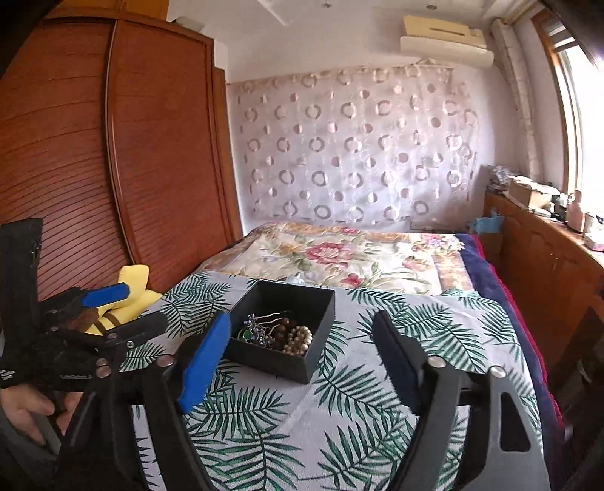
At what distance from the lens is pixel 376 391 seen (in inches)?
8.95

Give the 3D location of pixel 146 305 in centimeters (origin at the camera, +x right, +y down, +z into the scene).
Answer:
(-49.6, 16.2, 61.5)

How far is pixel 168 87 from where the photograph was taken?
0.80m

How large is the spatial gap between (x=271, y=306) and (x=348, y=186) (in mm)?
1880

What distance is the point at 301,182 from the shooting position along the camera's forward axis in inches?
85.11

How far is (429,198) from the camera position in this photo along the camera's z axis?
181.4 centimetres

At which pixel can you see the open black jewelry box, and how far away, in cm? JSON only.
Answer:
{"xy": [287, 321], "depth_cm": 31.7}

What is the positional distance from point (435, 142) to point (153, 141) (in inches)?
80.37

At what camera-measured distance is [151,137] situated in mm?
800

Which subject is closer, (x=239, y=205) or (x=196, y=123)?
(x=196, y=123)

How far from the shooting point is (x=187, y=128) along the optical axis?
1.01 meters

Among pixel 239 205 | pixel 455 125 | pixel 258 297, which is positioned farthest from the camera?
pixel 239 205

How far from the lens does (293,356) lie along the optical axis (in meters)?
0.23

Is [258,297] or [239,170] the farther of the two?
[239,170]

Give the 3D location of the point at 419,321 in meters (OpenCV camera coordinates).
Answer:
(0.185, 0.104, 0.319)

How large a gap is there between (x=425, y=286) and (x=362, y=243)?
52.0cm

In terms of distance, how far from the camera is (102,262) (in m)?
0.68

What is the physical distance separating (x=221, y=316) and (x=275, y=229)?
4.679ft
